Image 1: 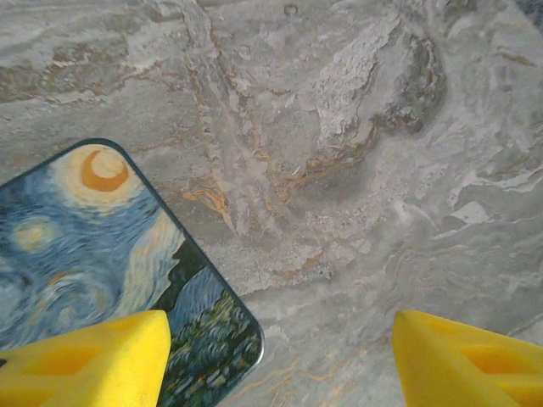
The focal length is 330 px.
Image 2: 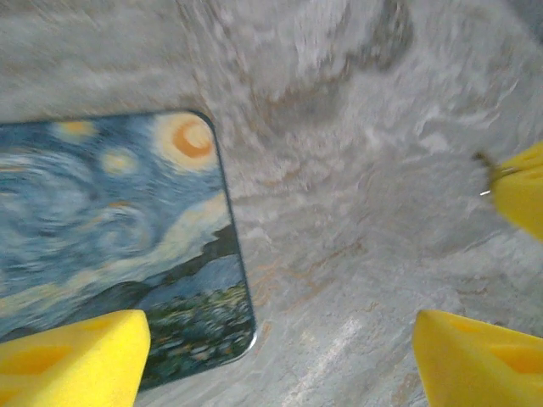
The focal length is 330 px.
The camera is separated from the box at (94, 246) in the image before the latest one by six inches.
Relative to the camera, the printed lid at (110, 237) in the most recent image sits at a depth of six inches.
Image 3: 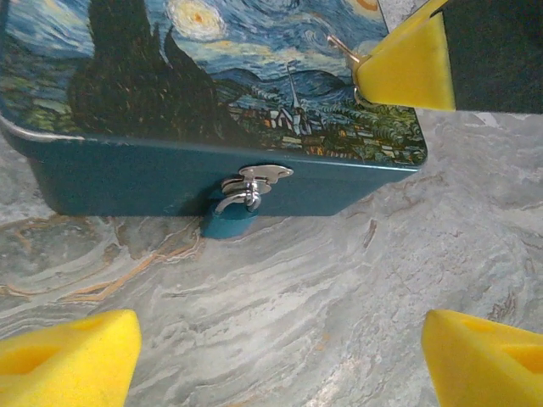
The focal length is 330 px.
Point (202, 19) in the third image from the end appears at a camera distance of ten inches.
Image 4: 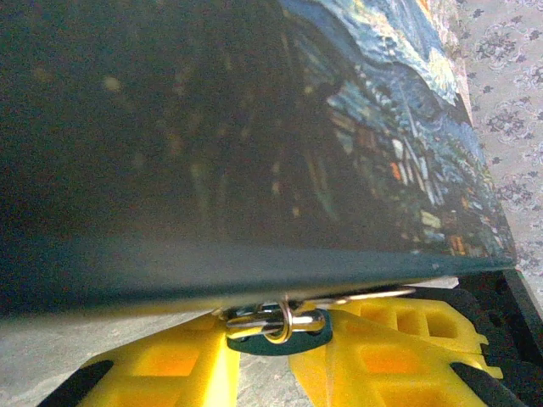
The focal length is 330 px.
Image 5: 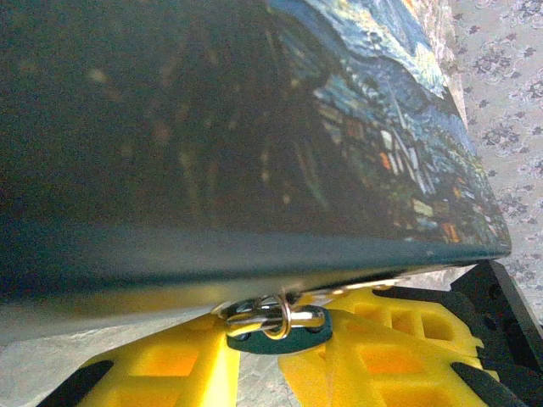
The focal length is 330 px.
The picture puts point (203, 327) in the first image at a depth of six inches.
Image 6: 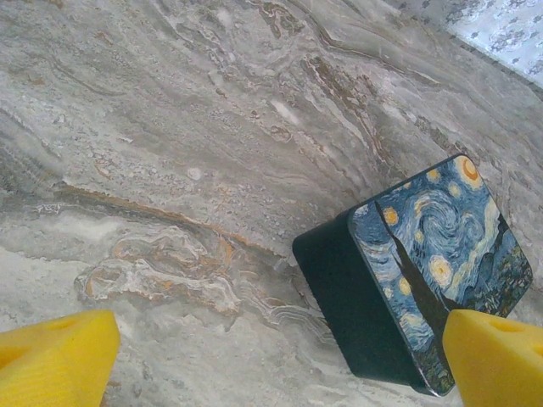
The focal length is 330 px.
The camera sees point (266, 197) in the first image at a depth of ten inches.
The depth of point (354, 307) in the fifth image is five inches.
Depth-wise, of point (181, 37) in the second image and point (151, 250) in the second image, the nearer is point (151, 250) in the second image.
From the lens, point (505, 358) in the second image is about three inches away.
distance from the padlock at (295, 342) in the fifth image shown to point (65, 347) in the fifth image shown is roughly three inches
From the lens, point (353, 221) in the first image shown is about ten inches away.
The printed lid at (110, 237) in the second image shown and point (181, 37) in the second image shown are seven inches apart.
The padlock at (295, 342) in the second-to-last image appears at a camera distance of three inches.
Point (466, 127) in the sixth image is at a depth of eighteen inches.
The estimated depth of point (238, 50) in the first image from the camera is ten inches.
